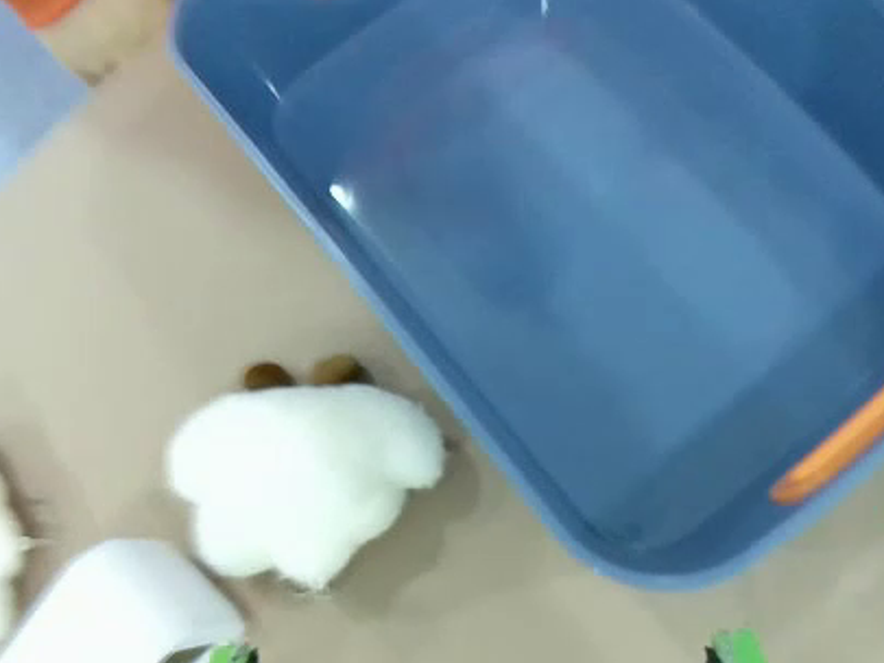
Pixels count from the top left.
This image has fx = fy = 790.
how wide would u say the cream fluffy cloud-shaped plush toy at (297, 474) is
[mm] 103 millimeters
